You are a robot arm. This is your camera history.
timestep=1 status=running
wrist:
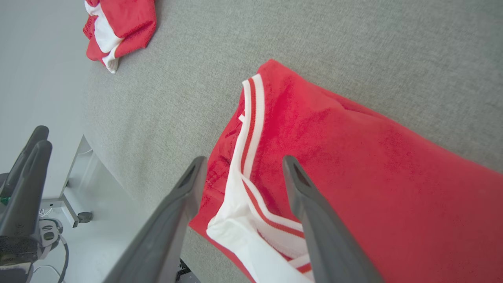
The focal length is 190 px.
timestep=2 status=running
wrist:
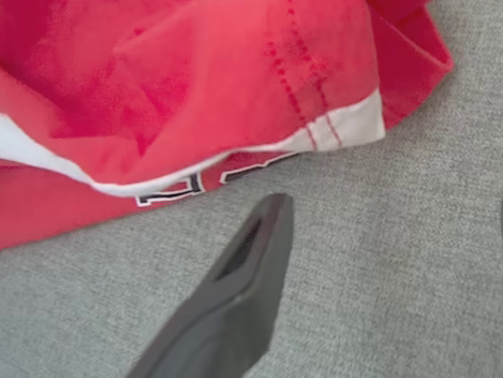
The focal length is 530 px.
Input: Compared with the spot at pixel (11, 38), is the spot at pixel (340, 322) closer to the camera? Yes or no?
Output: Yes.
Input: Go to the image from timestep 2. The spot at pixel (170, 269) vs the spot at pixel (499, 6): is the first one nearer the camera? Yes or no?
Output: No.
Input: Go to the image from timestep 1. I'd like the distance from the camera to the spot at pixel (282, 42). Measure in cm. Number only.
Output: 16.6
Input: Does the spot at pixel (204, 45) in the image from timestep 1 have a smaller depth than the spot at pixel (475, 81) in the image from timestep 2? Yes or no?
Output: No.
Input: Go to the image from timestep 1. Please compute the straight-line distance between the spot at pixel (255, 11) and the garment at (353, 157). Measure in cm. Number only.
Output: 16.2
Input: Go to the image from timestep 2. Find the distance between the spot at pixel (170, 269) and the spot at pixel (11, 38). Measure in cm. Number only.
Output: 10.3
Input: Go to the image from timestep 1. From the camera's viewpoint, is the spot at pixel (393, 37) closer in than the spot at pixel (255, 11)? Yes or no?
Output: Yes.
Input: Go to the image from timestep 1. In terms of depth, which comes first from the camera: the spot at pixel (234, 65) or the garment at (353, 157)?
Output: garment at (353, 157)
